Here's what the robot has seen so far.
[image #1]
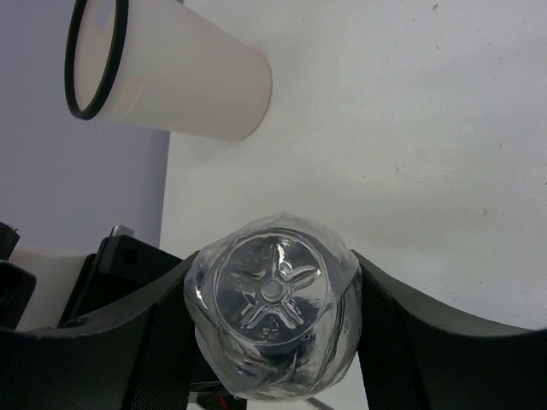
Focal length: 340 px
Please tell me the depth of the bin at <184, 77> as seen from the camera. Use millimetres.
About 406 millimeters.
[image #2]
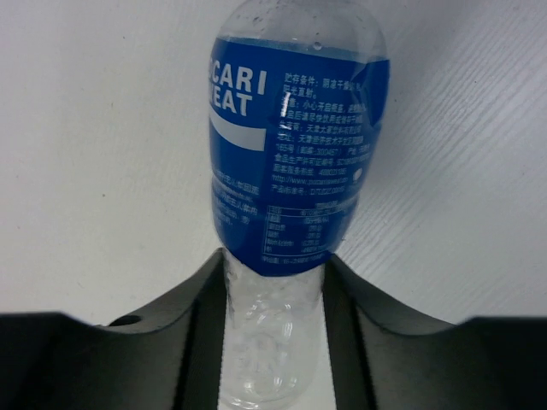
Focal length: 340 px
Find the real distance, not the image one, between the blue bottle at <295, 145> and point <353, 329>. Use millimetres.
About 48 millimeters.
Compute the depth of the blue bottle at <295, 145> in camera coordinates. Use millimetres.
About 88 millimeters.
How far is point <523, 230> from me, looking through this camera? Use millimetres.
About 157 millimeters.
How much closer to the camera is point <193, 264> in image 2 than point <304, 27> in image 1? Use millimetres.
278 millimeters.
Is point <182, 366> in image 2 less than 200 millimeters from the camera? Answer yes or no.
Yes.
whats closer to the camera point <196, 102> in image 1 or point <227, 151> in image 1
Point <196, 102> in image 1.
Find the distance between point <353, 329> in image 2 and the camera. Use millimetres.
About 79 millimeters.
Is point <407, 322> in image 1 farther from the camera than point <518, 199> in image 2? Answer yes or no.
No.
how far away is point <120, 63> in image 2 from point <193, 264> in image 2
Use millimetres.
About 120 millimeters.
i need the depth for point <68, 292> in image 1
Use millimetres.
About 165 millimeters.
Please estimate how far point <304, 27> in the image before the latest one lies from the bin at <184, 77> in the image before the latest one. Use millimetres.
About 206 millimeters.
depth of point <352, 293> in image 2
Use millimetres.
About 91 millimeters.
